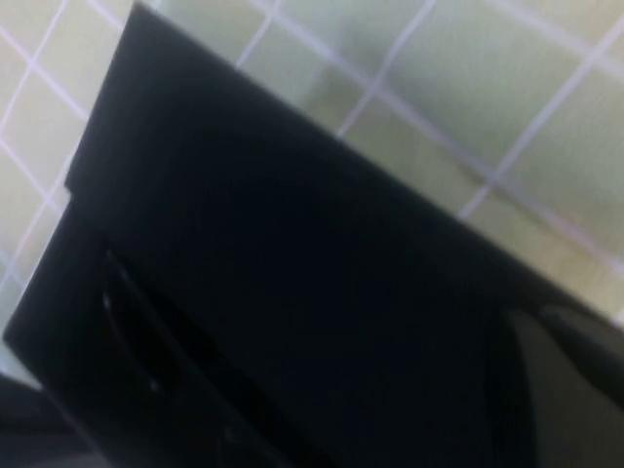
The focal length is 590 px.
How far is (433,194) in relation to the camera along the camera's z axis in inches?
7.02

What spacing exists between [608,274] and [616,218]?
15mm

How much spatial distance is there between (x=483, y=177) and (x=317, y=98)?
0.062 meters

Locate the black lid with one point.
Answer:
(292,292)

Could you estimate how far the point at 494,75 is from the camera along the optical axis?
0.173m

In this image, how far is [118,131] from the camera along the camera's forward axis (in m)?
0.196

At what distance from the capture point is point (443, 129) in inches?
7.04

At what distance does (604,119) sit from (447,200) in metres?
0.046

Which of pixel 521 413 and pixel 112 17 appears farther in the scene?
pixel 112 17

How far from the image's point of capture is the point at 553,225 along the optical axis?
0.163 metres

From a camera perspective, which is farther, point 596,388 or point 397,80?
point 397,80

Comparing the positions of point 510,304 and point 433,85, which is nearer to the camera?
point 510,304

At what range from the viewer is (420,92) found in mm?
182

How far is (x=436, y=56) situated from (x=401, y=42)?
0.013 metres

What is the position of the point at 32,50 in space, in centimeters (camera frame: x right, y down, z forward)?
(-12.0, -8.5, 25.9)

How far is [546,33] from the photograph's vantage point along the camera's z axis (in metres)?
0.167

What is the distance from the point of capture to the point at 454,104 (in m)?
0.178

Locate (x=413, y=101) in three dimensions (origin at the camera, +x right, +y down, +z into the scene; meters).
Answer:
(0.032, -0.045, 0.183)
